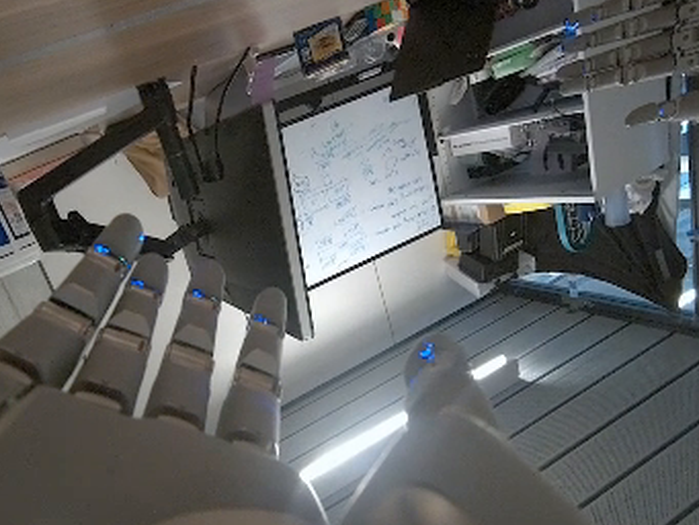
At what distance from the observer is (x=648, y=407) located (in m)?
2.139

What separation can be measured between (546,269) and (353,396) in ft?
4.304

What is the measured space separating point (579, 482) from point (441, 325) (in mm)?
1419

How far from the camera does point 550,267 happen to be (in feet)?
9.519

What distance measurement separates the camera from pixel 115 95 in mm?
616

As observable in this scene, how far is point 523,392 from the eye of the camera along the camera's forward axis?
2.407 m

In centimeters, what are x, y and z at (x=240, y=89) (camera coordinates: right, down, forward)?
(-20.3, -28.8, 83.0)

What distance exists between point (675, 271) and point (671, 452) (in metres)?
0.922

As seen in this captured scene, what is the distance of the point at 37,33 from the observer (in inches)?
12.47

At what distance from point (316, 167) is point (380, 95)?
1.515 ft

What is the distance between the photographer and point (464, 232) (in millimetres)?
2908

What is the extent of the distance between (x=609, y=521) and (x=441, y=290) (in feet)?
5.512

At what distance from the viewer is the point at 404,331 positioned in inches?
121.77

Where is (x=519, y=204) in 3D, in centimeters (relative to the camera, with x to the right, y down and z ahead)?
(80.7, -25.2, 250.1)

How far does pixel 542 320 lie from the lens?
297.4 cm

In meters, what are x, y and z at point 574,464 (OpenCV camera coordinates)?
(0.862, 0.747, 1.936)

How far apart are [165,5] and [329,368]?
102.22 inches

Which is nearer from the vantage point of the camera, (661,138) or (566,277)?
(661,138)

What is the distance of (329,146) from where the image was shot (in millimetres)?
2331

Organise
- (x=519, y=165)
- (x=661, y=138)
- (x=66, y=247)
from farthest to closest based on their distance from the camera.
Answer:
(x=519, y=165) > (x=661, y=138) > (x=66, y=247)

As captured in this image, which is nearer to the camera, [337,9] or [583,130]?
[337,9]

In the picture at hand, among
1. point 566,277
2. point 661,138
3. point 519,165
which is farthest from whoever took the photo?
point 566,277

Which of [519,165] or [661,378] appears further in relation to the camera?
[519,165]
